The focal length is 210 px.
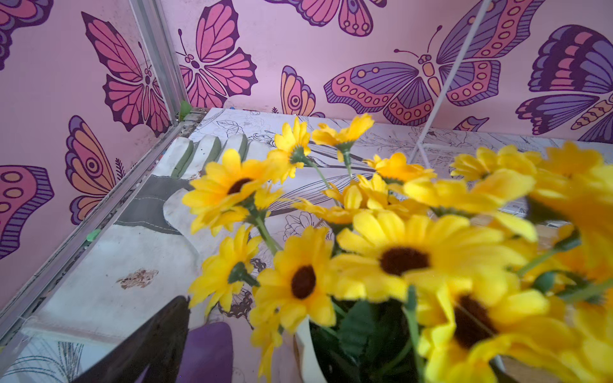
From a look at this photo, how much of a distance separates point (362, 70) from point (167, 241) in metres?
0.389

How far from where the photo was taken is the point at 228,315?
17.5 centimetres

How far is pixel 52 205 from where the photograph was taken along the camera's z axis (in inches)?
9.95

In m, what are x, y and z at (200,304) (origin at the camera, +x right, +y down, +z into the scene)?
(-0.079, 0.090, 0.176)

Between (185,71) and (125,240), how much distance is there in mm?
343

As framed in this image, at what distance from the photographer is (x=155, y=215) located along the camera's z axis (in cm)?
23.2

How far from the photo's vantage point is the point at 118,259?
200mm

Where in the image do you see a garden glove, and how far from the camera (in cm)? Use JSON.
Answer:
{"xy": [149, 206], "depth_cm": 24.0}

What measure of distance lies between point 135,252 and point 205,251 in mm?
67

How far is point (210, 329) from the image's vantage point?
0.538ft

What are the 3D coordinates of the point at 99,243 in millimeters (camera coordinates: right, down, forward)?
(-193, 51, 210)

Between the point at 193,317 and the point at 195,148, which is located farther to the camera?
the point at 195,148

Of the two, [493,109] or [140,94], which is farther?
[493,109]

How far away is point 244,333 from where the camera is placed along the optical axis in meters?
0.167

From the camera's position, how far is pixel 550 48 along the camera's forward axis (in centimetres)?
33.3

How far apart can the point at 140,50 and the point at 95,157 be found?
0.617 ft

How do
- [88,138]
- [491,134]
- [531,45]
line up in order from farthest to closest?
[491,134] → [531,45] → [88,138]

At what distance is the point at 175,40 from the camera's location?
39.3 centimetres
